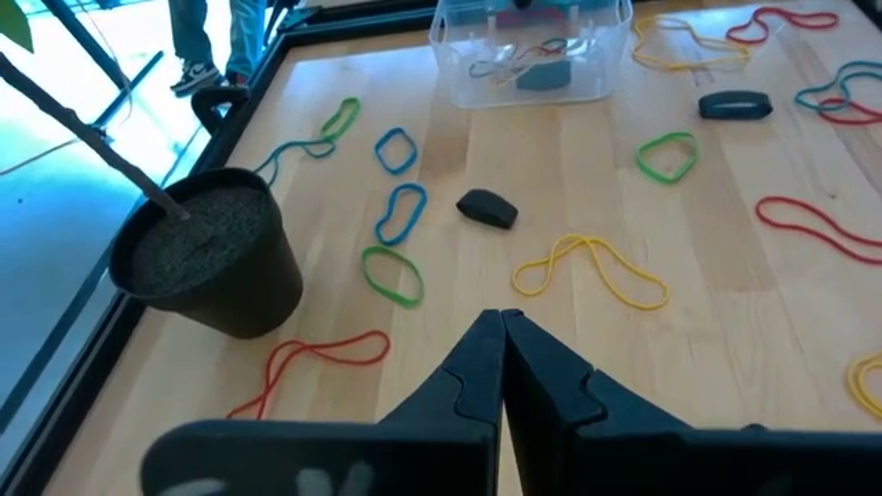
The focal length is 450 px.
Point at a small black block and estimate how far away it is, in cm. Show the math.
Pixel: (483, 205)
Opposite edges: (461, 198), (516, 217)
Apparent size = sqrt((516 - 461)^2 + (217 - 198)^2) = 58 px
Actual size ≈ 5.1 cm
Depth = focal length * actual size / apparent size = 450 * 5.1 / 58 = 39.6 cm
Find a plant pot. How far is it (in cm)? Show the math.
Pixel: (207, 266)
Opposite edges: (189, 317), (244, 170)
Apparent size = sqrt((244 - 189)^2 + (317 - 170)^2) = 157 px
Actual size ≈ 11.8 cm
Depth = focal length * actual size / apparent size = 450 * 11.8 / 157 = 33.8 cm
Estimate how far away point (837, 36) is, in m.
0.461
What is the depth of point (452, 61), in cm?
46.1
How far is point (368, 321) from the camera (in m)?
0.356
